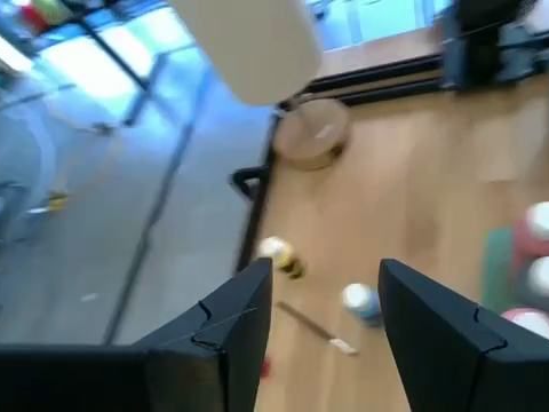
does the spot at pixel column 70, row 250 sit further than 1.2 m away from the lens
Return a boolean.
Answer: true
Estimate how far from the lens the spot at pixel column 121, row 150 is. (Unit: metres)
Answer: roughly 2.65 m
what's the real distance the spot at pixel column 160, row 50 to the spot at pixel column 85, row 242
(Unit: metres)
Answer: roughly 1.83 m
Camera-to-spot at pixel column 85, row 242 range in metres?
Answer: roughly 2.29 m
